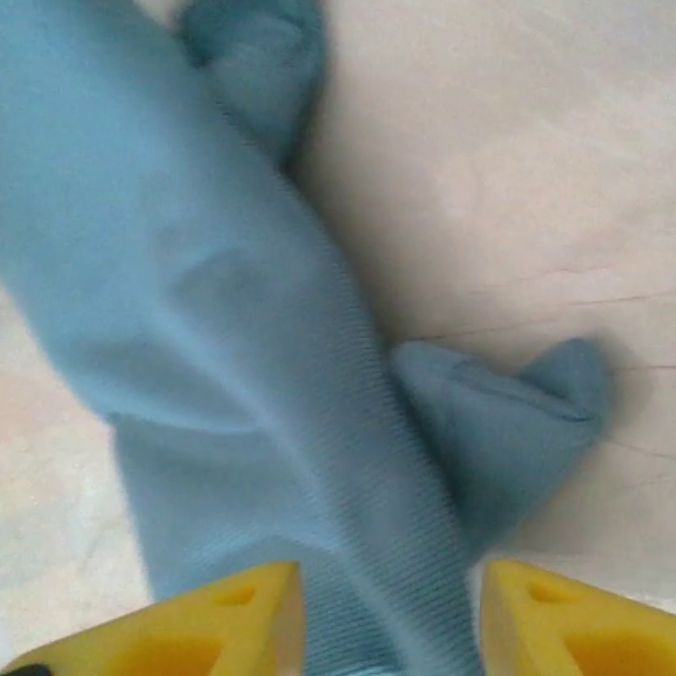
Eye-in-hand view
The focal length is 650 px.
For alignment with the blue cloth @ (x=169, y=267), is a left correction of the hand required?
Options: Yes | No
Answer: Yes
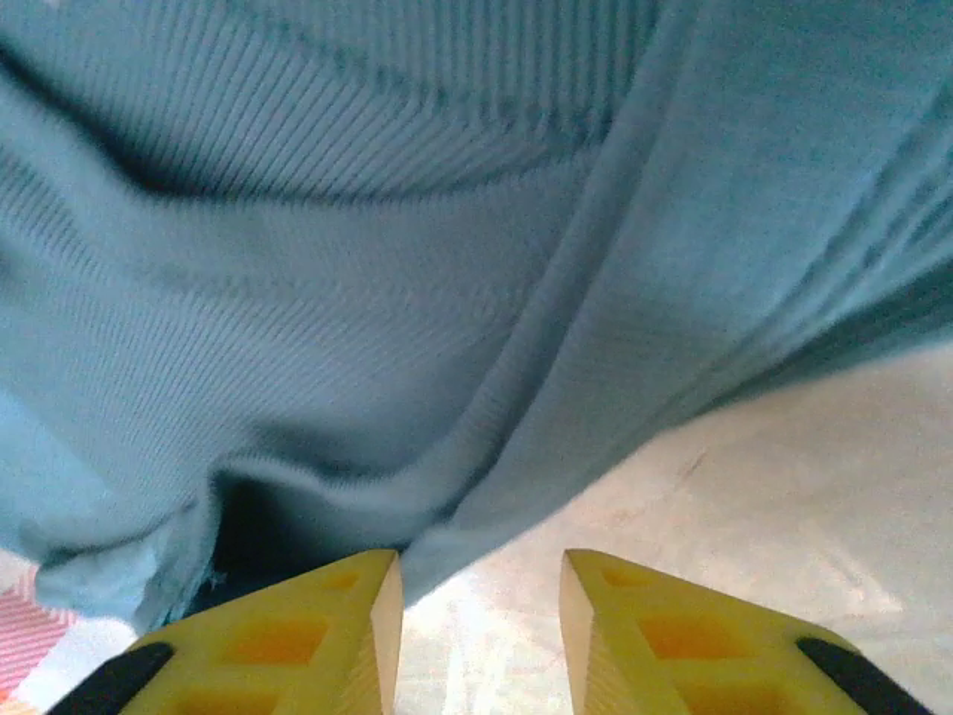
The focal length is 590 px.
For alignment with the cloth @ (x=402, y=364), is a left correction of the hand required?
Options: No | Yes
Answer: Yes
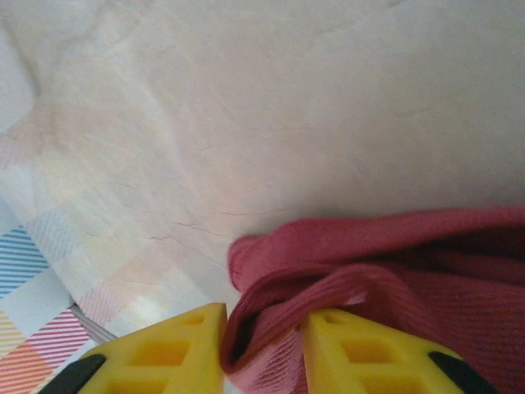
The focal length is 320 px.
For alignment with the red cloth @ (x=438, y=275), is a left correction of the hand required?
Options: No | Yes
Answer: No
